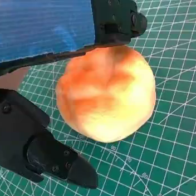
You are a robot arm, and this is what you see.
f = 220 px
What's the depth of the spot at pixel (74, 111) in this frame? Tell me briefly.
Maybe 15.3 centimetres.
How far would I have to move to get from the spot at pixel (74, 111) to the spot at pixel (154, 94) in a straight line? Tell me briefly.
~5.9 centimetres
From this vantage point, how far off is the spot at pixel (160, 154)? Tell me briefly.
Around 15.3 centimetres.
